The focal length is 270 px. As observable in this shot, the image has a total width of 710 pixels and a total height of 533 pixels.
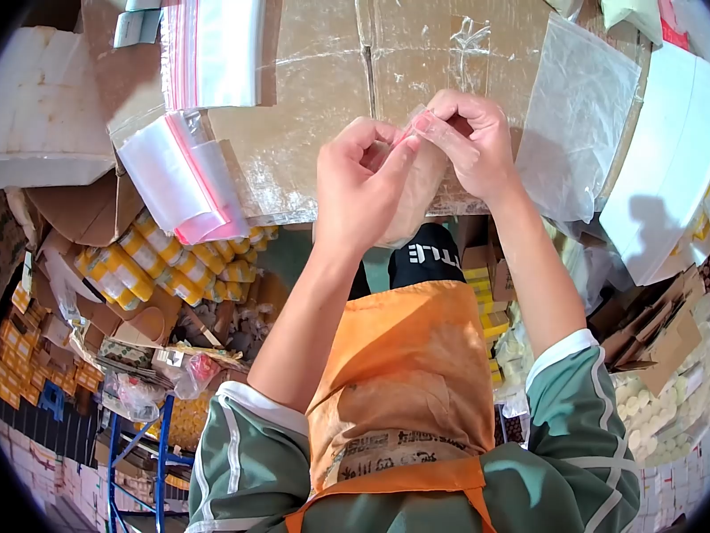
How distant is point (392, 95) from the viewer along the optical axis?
295 mm

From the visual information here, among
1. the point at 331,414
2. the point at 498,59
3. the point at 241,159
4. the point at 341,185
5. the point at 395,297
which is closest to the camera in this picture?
the point at 341,185

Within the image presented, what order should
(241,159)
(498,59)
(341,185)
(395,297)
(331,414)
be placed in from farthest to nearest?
(395,297)
(331,414)
(241,159)
(498,59)
(341,185)

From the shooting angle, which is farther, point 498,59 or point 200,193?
point 200,193

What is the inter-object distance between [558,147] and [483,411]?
0.455 m

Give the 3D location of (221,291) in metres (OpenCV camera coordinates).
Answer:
(-0.575, 0.114, 1.071)

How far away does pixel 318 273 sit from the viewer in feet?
0.718

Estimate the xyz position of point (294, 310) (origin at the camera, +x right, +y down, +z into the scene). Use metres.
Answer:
(-0.054, 0.039, 0.237)

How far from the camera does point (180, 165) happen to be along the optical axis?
13.54 inches

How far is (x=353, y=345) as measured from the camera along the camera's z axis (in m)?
0.452

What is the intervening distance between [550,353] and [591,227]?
50.9 centimetres

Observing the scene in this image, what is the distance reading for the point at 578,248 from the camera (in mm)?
622

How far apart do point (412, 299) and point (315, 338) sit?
0.870 ft

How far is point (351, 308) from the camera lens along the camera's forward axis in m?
0.501

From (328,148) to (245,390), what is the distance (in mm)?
259

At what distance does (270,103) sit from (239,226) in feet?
0.729

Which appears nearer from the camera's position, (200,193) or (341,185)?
(341,185)

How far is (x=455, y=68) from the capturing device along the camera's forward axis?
258 mm

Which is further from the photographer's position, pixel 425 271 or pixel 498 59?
pixel 425 271

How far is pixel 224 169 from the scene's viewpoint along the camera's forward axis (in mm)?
370

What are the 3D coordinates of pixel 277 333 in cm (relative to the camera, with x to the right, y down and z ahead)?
(-7.5, 6.5, 25.3)

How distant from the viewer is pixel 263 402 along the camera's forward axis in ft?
0.844

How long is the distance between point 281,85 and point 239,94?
2.25 inches
